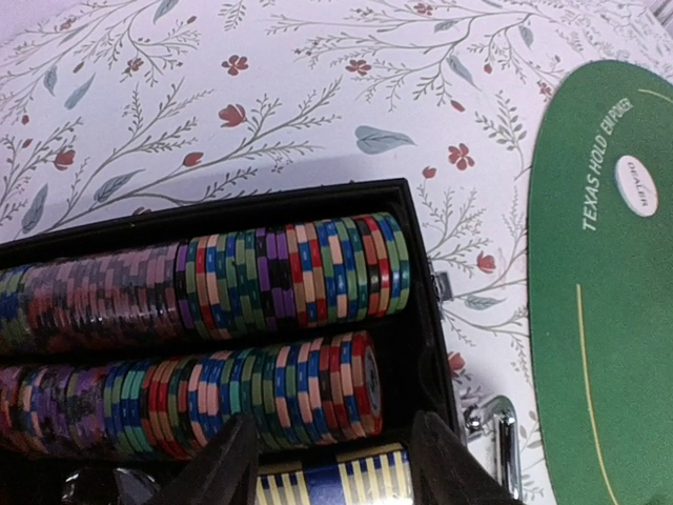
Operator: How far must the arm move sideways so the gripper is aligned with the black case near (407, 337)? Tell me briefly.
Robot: Probably 0.027 m right.
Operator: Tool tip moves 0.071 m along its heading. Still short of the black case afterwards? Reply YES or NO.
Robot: NO
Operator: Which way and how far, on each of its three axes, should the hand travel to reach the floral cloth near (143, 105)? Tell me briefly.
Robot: It needs 0.112 m left, 0.085 m up and 0.134 m forward.
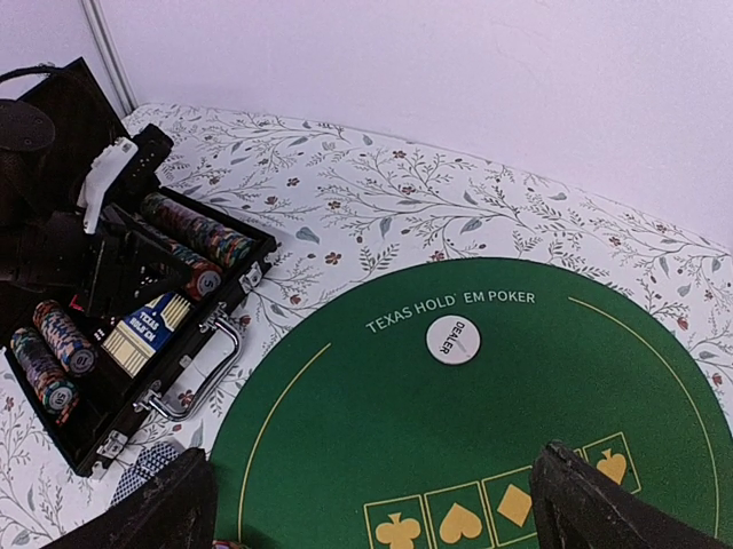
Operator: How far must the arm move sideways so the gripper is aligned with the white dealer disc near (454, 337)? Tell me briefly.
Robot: Probably 0.075 m right.
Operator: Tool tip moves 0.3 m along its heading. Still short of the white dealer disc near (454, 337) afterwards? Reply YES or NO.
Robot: NO
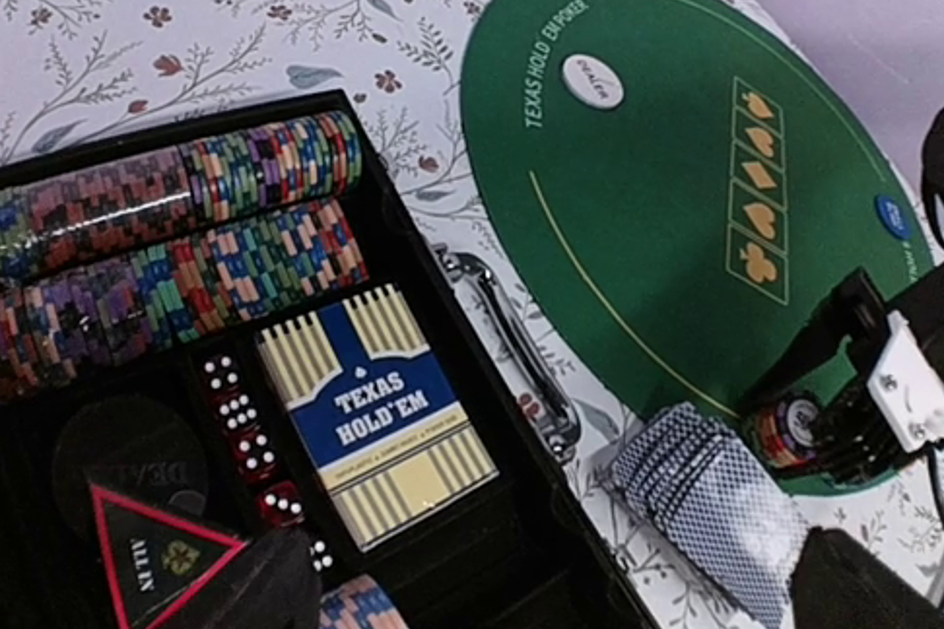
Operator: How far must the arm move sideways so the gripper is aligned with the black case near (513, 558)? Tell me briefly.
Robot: Probably 0.018 m left.
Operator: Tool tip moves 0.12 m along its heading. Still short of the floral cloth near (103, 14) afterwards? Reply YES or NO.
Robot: YES
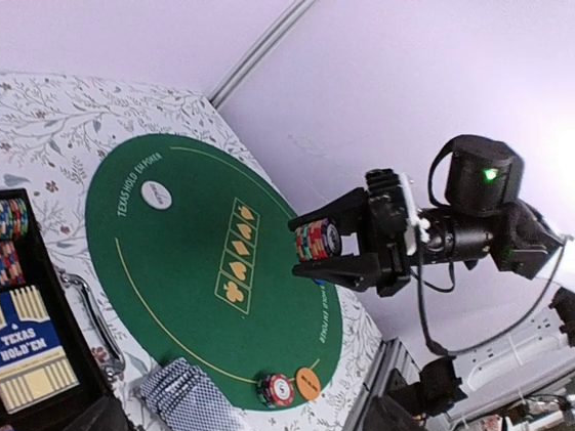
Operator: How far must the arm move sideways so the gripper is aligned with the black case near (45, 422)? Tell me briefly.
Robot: Probably 0.153 m left.
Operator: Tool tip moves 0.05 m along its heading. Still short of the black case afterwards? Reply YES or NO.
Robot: YES
